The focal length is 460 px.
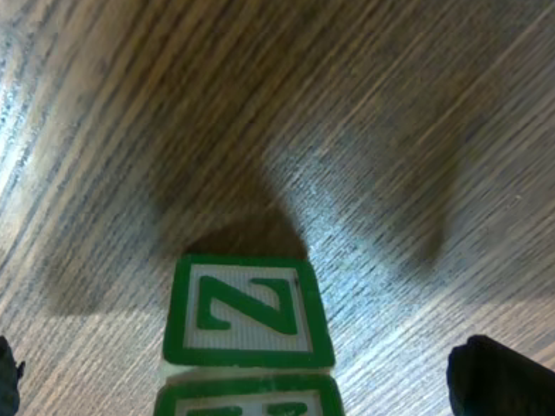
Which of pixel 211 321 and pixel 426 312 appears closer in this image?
pixel 211 321

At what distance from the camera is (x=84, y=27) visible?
75mm

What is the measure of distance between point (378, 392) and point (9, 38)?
4.95 inches

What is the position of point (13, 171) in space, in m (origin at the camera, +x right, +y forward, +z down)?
(-0.053, 0.088, -0.007)

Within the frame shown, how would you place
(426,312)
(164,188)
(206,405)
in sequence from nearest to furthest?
(206,405) → (164,188) → (426,312)

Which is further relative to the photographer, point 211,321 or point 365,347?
point 365,347

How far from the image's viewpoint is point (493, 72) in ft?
0.285

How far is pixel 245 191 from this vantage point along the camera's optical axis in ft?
0.312

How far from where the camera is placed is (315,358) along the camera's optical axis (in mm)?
80

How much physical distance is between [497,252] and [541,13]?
0.052 m

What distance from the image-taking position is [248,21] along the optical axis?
7.8cm

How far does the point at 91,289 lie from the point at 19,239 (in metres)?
0.020

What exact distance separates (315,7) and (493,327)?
9.3 cm

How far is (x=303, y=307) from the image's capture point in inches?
3.58

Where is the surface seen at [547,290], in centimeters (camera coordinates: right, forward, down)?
(6.6, 11.8, 2.0)

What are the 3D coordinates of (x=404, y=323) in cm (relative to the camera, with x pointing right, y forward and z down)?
(3.2, 12.0, 2.9)

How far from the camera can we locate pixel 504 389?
8.3 centimetres

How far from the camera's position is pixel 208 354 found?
0.260 feet

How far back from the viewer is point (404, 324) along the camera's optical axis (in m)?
0.120

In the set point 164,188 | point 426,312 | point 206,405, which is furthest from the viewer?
point 426,312

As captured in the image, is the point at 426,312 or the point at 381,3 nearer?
the point at 381,3

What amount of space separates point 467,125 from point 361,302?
0.048 meters
